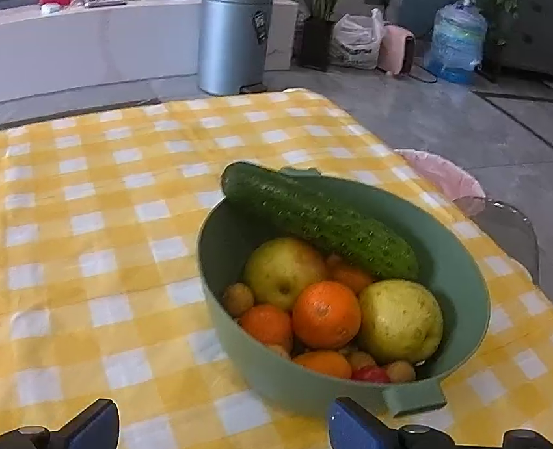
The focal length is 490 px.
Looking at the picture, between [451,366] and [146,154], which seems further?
[146,154]

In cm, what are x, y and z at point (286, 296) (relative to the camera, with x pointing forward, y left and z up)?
(31.8, -0.7, -4.7)

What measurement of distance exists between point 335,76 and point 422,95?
0.397m

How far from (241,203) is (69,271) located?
15.8 centimetres

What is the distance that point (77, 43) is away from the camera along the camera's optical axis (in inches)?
59.79

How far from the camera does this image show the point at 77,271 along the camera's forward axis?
1.192ft

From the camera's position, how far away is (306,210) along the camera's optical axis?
318 millimetres

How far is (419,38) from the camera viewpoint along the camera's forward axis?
245.1cm

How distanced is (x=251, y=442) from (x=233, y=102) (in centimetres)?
48.6

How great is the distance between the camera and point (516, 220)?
776 mm

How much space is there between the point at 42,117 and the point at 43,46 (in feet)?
0.906

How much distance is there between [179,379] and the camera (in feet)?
0.980

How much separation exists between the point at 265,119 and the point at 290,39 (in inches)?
56.36

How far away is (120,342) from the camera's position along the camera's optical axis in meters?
0.315

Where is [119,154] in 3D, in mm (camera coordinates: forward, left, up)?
(511, 170, 79)

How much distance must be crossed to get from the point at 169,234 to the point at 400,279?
0.200m

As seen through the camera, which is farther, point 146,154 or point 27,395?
point 146,154

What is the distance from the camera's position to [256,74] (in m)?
1.683

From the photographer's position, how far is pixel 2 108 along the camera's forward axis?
4.861ft

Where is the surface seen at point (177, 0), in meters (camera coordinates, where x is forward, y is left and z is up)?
(1.632, 0.337, 0.837)

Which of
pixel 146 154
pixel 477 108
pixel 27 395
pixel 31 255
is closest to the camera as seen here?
pixel 27 395

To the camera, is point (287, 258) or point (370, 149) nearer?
point (287, 258)

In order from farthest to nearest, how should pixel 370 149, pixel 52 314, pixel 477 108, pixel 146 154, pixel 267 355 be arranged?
pixel 477 108
pixel 370 149
pixel 146 154
pixel 52 314
pixel 267 355
